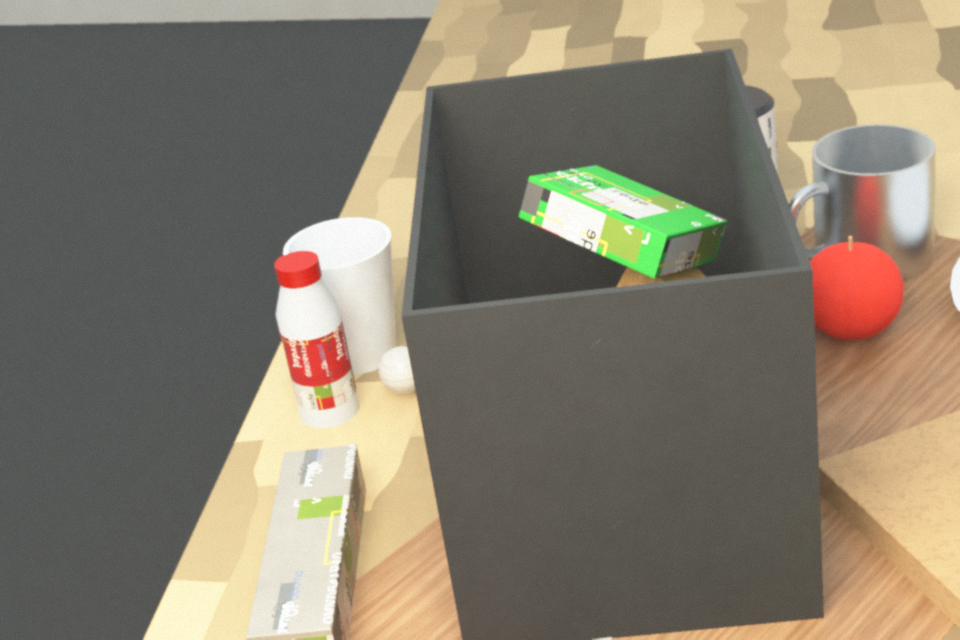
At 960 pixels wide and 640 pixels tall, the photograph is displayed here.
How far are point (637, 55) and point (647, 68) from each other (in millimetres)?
623

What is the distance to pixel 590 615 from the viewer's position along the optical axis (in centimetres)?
85.3

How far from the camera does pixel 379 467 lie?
3.398ft

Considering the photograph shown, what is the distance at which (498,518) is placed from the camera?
82.0 cm

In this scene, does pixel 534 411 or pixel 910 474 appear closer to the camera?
pixel 534 411

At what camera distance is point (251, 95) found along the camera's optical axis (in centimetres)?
352.0

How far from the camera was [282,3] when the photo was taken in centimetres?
392.8

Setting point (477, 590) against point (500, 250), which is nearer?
point (477, 590)

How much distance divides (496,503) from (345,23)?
3.179 m

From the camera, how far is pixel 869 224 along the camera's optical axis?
3.688 ft

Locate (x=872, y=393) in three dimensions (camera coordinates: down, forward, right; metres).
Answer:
(0.049, 1.030, 0.261)

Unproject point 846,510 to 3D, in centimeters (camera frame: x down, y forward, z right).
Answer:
(11.3, 91.8, 21.7)

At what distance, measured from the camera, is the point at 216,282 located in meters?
2.745

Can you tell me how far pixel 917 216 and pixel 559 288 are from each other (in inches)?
10.66

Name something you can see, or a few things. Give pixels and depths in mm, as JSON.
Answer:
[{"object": "box", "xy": [622, 220], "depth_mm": 887}]

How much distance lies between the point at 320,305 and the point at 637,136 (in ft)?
0.790

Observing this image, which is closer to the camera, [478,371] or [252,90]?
[478,371]

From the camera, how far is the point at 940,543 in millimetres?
860
